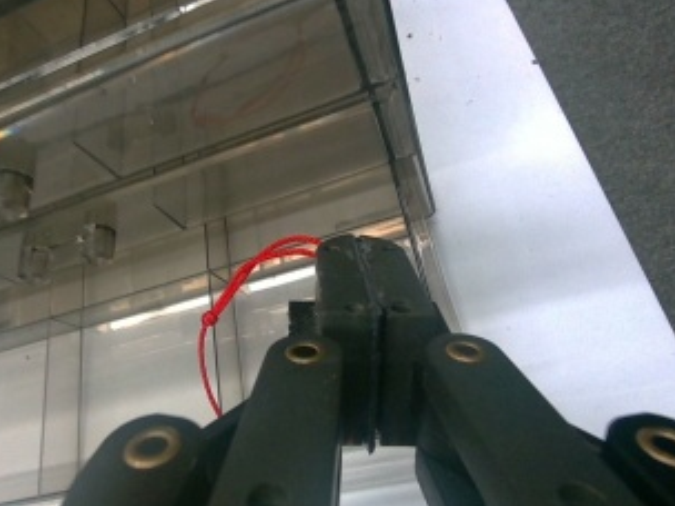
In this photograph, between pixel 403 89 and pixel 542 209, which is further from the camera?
pixel 542 209

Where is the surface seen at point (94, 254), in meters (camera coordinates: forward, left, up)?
(0.151, 0.079, 0.000)

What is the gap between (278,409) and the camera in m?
0.062

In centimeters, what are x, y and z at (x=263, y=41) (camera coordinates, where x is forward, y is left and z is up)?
(10.2, 1.6, 4.5)

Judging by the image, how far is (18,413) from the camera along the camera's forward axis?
197mm

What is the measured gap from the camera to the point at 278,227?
194 millimetres

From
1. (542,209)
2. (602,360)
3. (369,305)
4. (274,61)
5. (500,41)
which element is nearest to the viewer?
(369,305)

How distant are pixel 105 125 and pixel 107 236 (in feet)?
0.162

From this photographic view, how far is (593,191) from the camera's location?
16.9 centimetres

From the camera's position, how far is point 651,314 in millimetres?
149

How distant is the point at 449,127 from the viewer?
0.195 metres

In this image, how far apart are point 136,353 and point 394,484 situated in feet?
0.368

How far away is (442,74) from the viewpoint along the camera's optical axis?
0.678 feet

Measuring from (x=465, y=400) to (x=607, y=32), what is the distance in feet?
3.949

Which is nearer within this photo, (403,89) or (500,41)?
(403,89)

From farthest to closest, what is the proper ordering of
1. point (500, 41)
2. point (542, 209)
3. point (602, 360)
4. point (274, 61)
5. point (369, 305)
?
point (500, 41)
point (542, 209)
point (602, 360)
point (274, 61)
point (369, 305)

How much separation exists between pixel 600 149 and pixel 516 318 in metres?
0.917

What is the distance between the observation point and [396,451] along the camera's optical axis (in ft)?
0.493

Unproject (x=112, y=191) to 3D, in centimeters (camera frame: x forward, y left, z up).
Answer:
(13.8, 6.6, 1.8)

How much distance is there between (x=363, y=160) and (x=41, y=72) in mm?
87

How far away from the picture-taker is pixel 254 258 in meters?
0.186

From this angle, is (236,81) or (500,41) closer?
(236,81)

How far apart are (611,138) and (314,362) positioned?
1.037 meters
